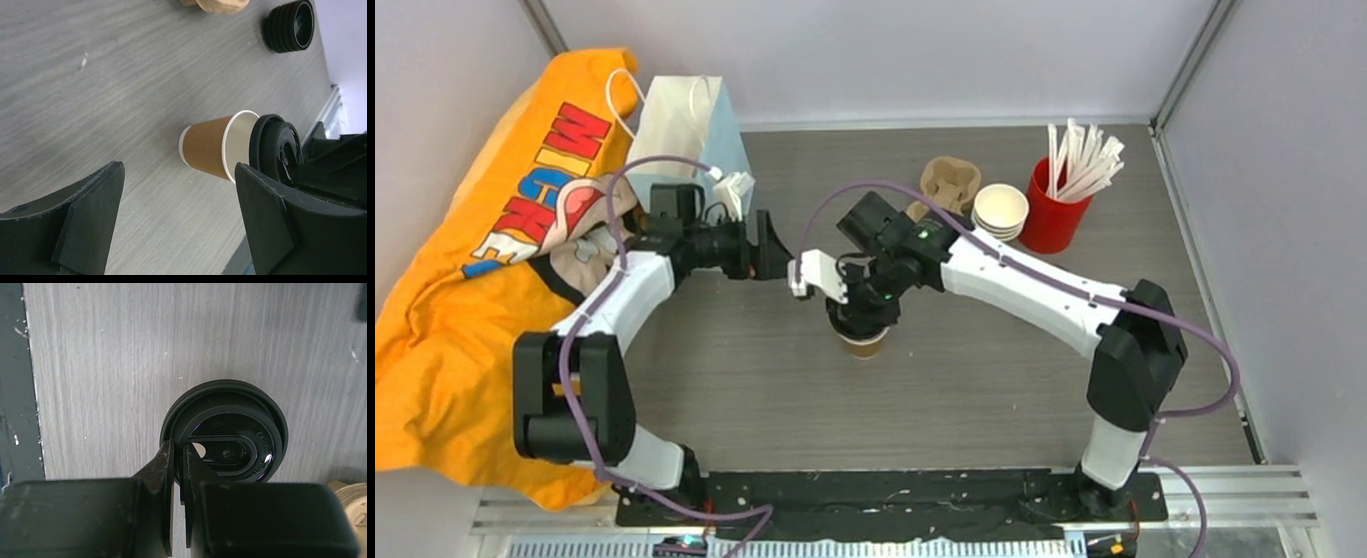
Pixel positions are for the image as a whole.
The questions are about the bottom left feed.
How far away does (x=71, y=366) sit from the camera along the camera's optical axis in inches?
10.30

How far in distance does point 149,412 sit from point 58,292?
16.2cm

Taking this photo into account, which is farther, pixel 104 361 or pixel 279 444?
pixel 104 361

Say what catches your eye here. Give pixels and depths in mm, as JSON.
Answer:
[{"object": "black lid", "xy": [229, 409], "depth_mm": 131}]

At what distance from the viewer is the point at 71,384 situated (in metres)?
0.267

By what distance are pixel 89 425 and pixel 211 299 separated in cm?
20.7

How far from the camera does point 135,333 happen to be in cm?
25.1

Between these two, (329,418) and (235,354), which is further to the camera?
(329,418)

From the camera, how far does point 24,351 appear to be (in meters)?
0.256

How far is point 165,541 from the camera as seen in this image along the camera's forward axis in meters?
0.089

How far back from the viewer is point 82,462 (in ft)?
0.976

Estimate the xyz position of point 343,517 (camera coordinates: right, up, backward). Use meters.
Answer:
(0.022, -0.014, -0.031)

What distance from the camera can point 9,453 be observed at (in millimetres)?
293

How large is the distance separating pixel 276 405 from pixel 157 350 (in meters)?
0.160

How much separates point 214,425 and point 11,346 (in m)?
0.261

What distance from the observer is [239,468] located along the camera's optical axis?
14.6cm

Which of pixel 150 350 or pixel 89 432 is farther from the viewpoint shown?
pixel 89 432

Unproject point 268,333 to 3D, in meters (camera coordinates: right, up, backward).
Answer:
(0.094, 0.098, -0.251)
